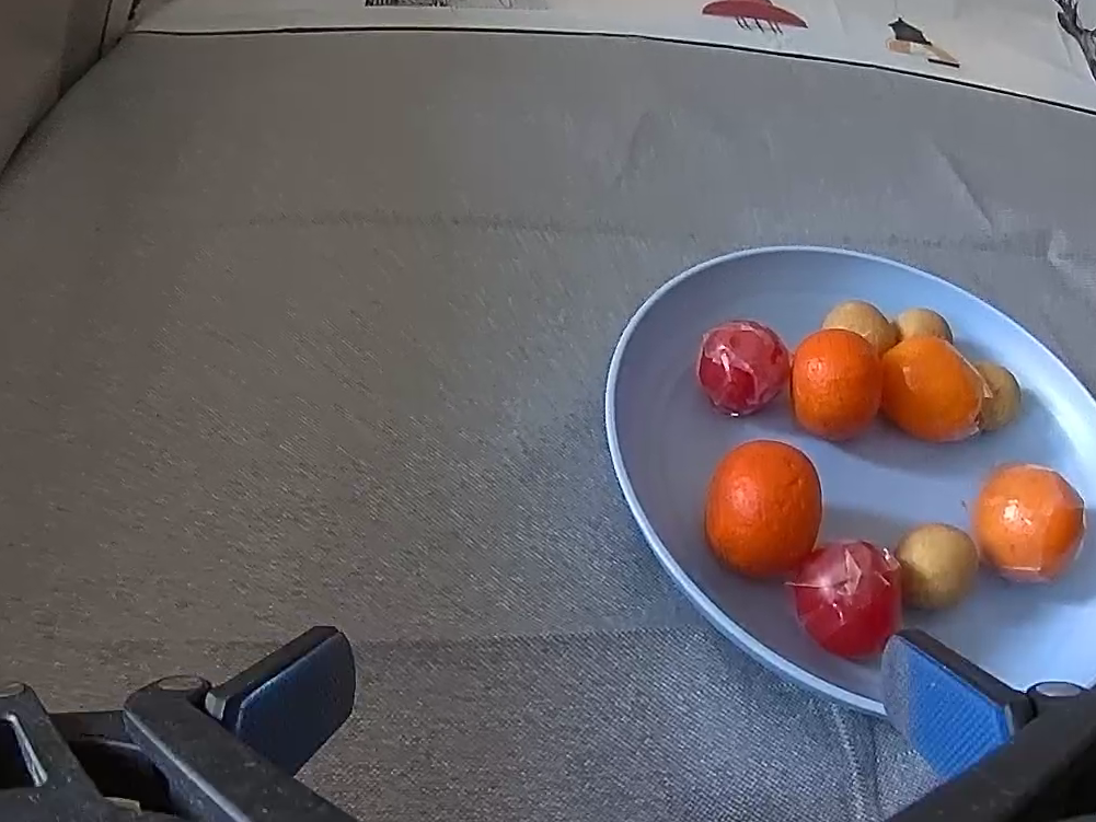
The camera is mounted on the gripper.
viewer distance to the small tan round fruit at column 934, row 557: 227 mm.
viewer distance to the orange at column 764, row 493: 218 mm.
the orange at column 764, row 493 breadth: 33 mm.
